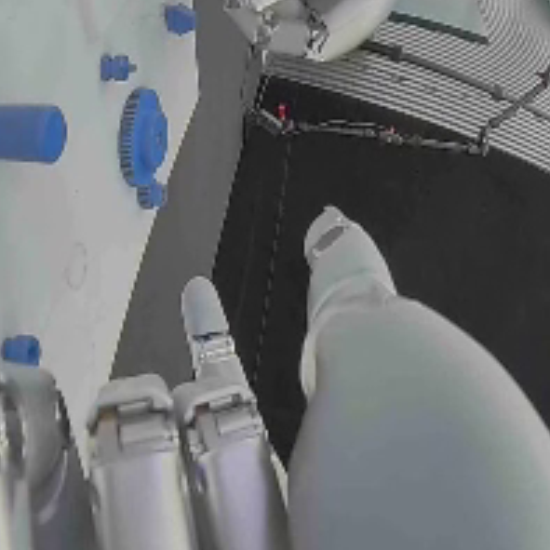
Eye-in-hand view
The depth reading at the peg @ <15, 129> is 0.11 m.
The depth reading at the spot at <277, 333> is 0.92 m.
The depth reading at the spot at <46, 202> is 0.18 m.
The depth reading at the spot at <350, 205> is 1.04 m.
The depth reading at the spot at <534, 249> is 1.06 m.
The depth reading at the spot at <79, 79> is 0.19 m.
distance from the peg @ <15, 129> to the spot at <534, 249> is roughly 1.34 m
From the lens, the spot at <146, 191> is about 0.30 m away.
